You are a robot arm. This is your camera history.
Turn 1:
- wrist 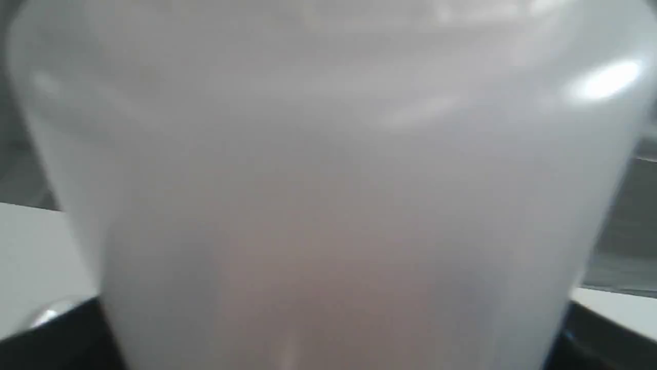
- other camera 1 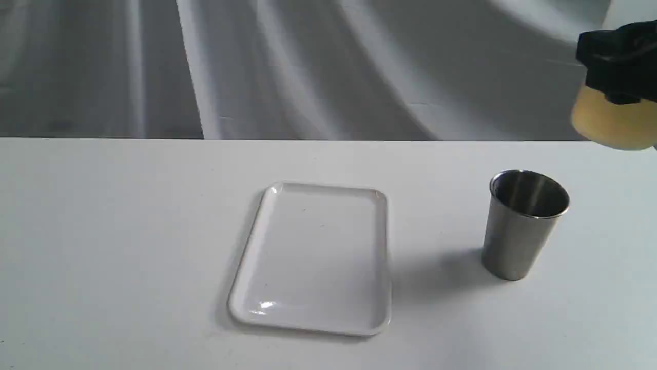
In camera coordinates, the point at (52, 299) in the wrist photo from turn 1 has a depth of fifty-two centimetres.
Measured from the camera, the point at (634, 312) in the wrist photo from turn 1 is fifty-eight centimetres away.
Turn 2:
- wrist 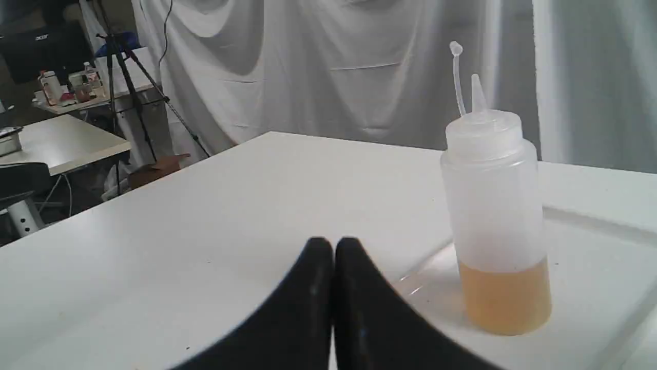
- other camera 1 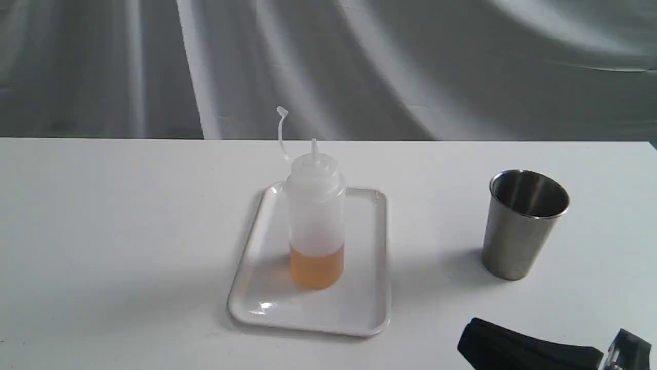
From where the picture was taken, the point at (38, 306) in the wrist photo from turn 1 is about fifty-one centimetres away.
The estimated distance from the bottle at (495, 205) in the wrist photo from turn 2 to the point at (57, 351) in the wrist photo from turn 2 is forty-four centimetres.
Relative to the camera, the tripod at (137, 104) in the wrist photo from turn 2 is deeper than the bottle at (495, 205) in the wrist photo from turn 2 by two hundred forty centimetres.
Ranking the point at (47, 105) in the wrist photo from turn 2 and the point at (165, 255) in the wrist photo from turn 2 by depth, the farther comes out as the point at (47, 105) in the wrist photo from turn 2.
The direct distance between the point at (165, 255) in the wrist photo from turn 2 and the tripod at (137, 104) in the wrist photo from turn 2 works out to two hundred thirty-seven centimetres.
